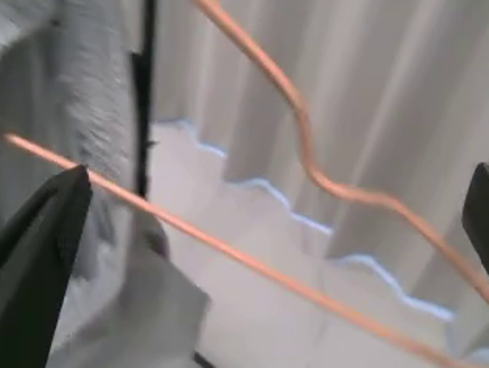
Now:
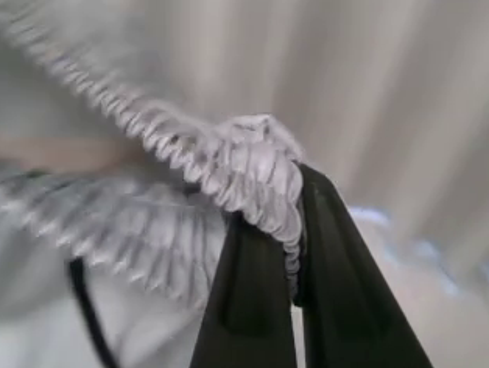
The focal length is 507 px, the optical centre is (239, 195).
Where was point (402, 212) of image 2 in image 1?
[468, 307]
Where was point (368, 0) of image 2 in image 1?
[454, 103]
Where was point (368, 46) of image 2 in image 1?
[450, 143]
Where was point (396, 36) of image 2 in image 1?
[478, 137]
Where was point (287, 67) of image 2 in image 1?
[371, 153]
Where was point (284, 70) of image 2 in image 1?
[368, 156]
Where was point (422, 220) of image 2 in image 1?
[488, 317]
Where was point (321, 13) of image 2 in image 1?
[409, 109]
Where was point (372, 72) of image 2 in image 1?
[452, 167]
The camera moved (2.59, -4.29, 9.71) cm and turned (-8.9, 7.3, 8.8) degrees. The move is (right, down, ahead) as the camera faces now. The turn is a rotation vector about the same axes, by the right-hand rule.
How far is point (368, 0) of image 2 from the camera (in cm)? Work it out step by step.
In image 1: (454, 103)
Lens distortion: small
With the camera's turn undone = (454, 103) rotated by (8.9, -7.3, -8.8) degrees = (367, -3)
Shift in y = -3 - 0 = -3 px, too small to triangulate
Depth by eye ≈ 100.6 cm
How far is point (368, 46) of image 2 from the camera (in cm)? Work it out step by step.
In image 1: (450, 143)
Lens distortion: small
With the camera's turn undone = (450, 143) rotated by (8.9, -7.3, -8.8) degrees = (367, 39)
Shift in y = 39 - 46 = -7 px, too small to triangulate
Depth by eye ≈ 106.5 cm
